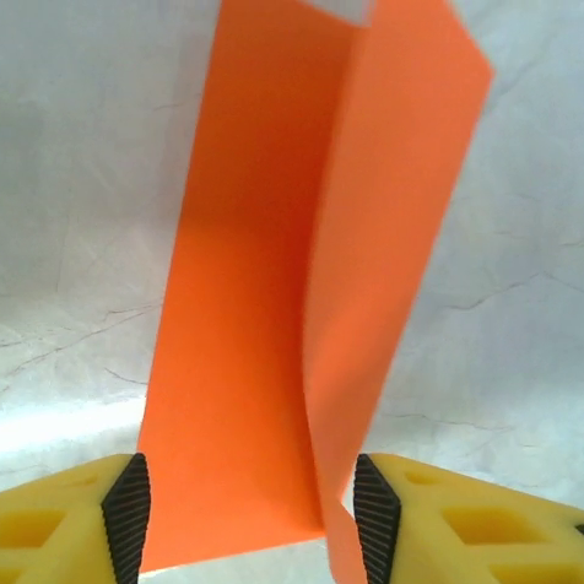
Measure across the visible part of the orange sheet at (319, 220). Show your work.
Real span ≈ 18.9 cm
Edges: (254, 549), (358, 29)
Span in the image = sqrt((358 - 254)^2 + (549 - 29)^2) = 530 px
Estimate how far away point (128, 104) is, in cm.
12.4
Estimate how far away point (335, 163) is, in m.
0.159
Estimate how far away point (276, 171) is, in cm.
14.9
